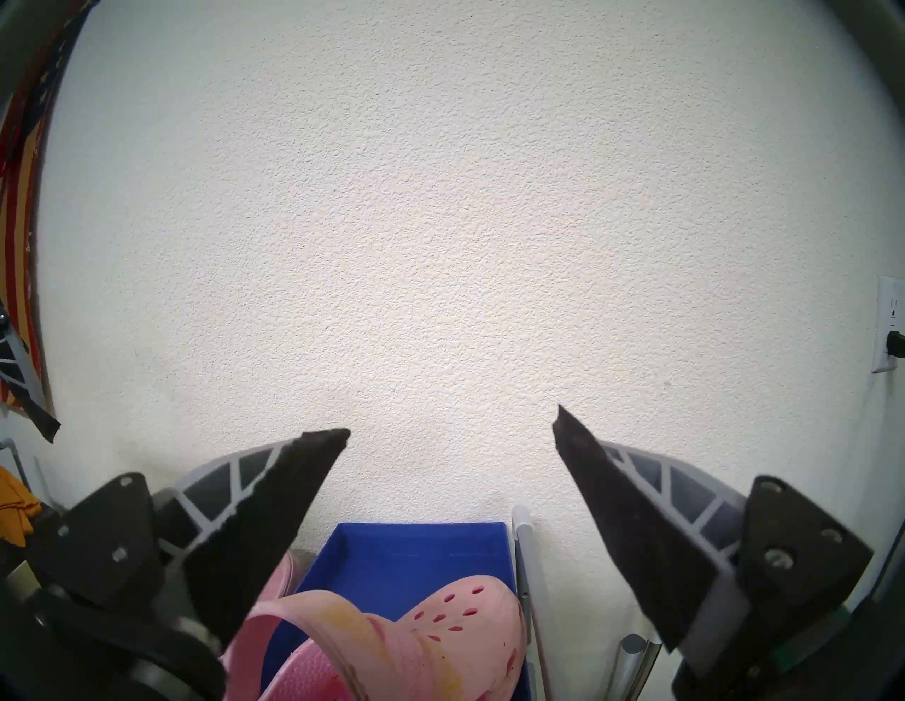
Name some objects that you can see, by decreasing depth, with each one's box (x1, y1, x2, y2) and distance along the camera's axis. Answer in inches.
1. blue plastic tray: [262, 523, 530, 701]; 12.2 in
2. pink clog shoe: [257, 552, 304, 602]; 11.1 in
3. metal tube: [513, 506, 569, 701]; 6.3 in
4. pink clog shoe: [223, 576, 527, 701]; 5.9 in

